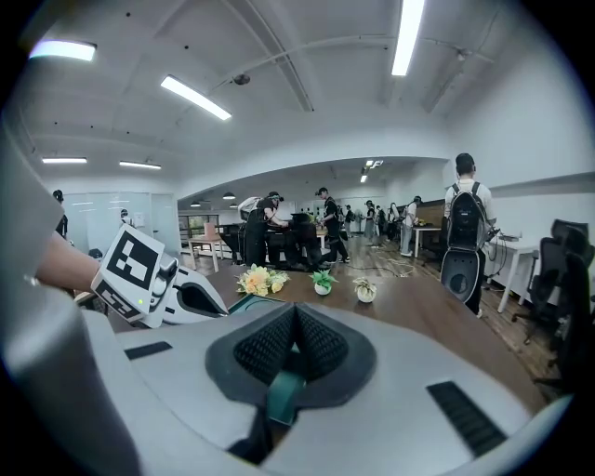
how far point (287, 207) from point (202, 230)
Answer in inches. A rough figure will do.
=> 136
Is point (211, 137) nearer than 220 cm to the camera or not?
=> No.
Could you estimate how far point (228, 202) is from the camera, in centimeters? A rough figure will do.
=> 494
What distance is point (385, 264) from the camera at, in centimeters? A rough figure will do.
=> 263
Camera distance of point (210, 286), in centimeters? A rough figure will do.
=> 20
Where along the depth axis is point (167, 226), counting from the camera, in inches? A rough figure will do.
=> 156
